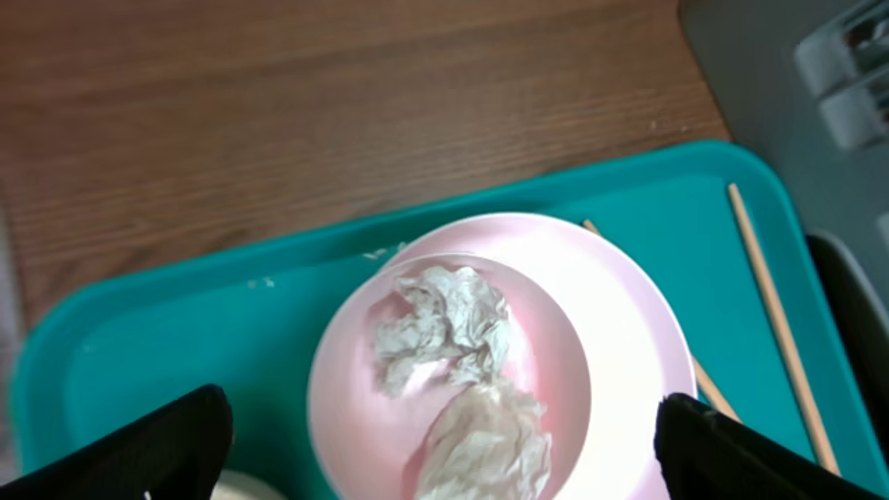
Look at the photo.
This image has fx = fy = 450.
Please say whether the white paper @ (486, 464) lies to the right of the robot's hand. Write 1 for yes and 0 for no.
1
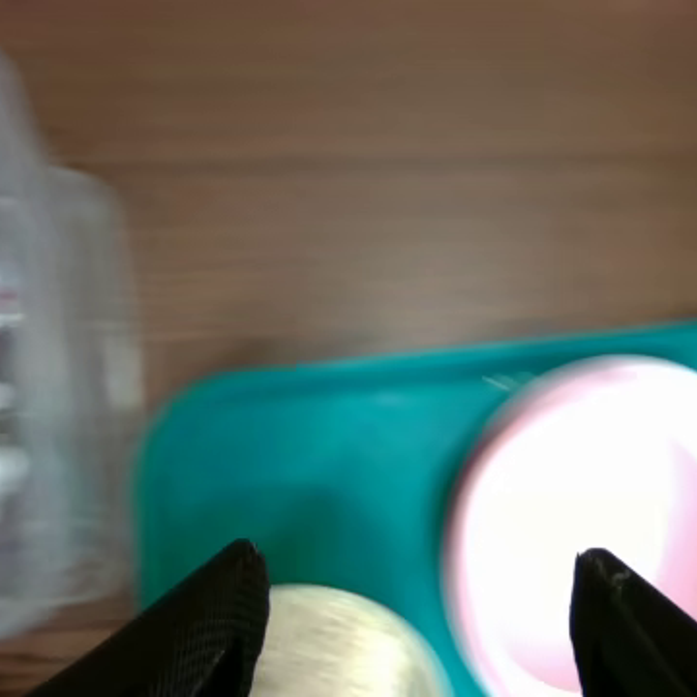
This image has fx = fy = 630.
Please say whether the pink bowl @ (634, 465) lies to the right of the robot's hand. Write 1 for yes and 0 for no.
1
